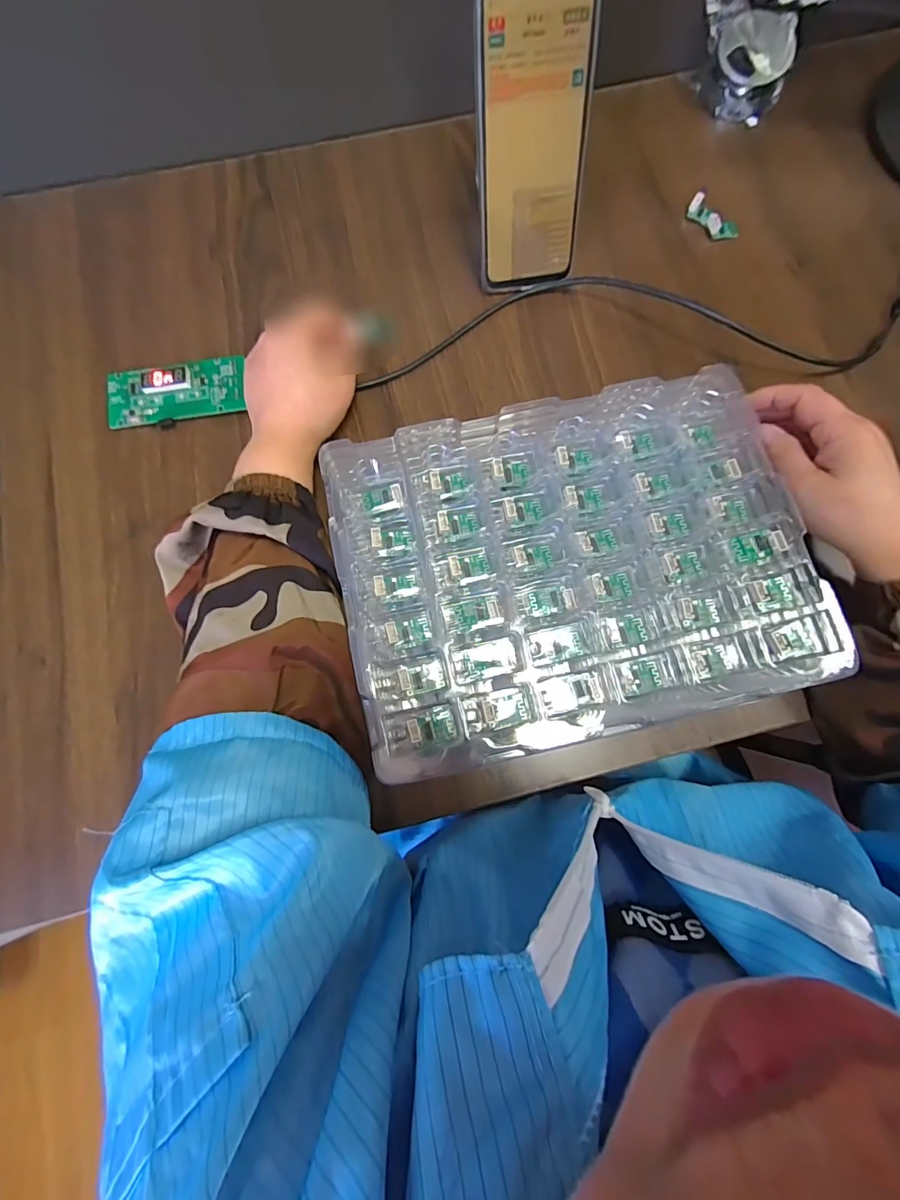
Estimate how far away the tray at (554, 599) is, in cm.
29.7
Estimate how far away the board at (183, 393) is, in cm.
36.0
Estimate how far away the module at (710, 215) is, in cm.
40.5
